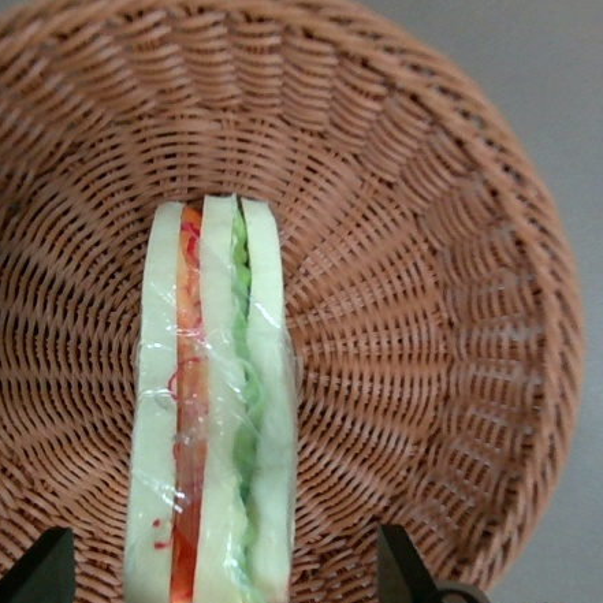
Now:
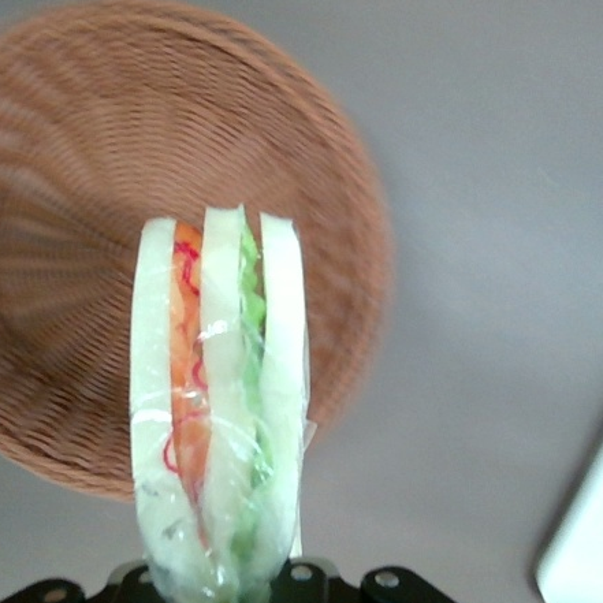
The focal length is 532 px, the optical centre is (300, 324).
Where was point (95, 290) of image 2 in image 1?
[116, 373]
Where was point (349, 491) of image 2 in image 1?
out of view
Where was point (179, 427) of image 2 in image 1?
moved
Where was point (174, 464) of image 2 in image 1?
moved
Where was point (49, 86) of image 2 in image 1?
[133, 84]
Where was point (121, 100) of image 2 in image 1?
[227, 127]
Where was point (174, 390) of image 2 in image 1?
moved
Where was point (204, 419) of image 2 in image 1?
moved
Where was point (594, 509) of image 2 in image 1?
out of view
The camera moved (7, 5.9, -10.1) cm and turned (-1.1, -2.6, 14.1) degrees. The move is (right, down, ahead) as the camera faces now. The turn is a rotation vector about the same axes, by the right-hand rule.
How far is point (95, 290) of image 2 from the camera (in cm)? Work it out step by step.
Same point in image 1: (116, 373)
Lens distortion: small
Corrected for the turn = (116, 373) rotated by (1.1, 2.6, -14.1) degrees = (159, 402)
Disparity in y = 402 - 290 = 112 px
Pixels from centre = 402 - 324 = 78 px
Depth = (focal length × move down - pixels from centre × move ahead) / disparity = (532 × 5.9 - 78 × (-10.1)) / 112 = (3138.8 - (-787.8)) / 112 = 3926.6 / 112 = 35.1 cm
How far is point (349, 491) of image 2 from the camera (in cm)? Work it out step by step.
Same point in image 1: out of view, so can't triangulate
Depth by eye ≈ 39.4 cm
